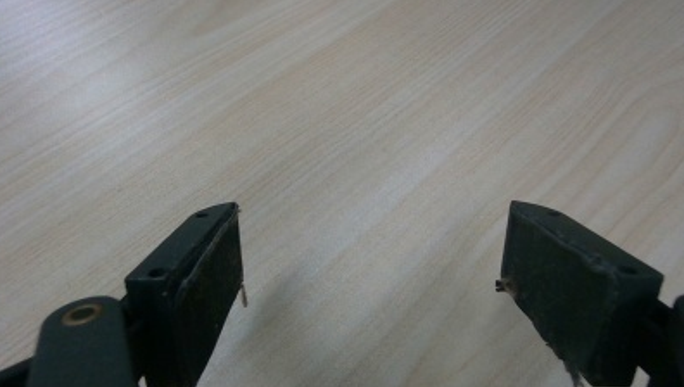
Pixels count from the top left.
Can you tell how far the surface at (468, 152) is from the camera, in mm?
143 mm.
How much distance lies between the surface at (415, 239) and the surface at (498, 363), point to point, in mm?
44 mm.
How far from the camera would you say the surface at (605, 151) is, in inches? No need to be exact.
6 in.
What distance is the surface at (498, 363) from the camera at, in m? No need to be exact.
0.11 m.
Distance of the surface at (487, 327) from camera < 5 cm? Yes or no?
No.
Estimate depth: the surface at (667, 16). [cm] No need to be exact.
18 cm.
